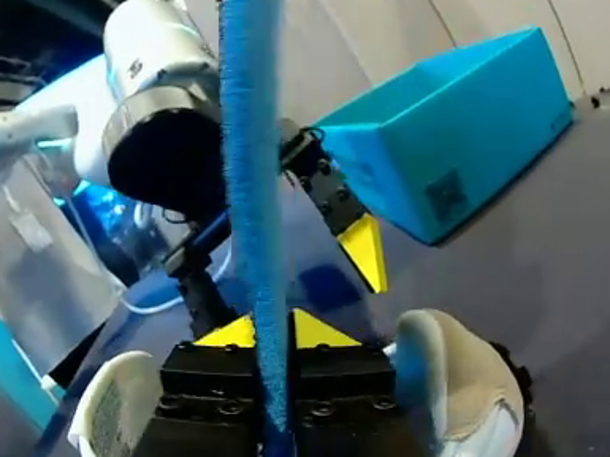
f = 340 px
[request] the depth at point (460, 80)? Use millimeters. A rough figure will do. Leave out the unit.
[reply] 292
[request] Less than 600 millimetres from the camera: is that where point (349, 35) is?
[reply] no
[request] Quick one: depth of point (327, 319)? Use millimeters. A rough figure will do. Leave out the unit.
[reply] 336
[request] Camera distance of point (32, 67)? Use millimeters. A rough figure will do. Leave out the unit.
[reply] 3946
[request] Depth estimate for point (560, 162), please. Use millimeters. A rough figure will do. Leave out the unit.
[reply] 302
[request] Which of point (441, 329) and point (160, 253) is the camera farther from?
[reply] point (160, 253)
[request] Calculate the distance from point (32, 67) to point (441, 329). Use millimeters. A rough figure will do. Leave out the unit.
[reply] 6819
[request] Let me check the distance from point (349, 35) to point (327, 319). Use millimeters. A rough figure will do. Leave out the unit.
[reply] 1648
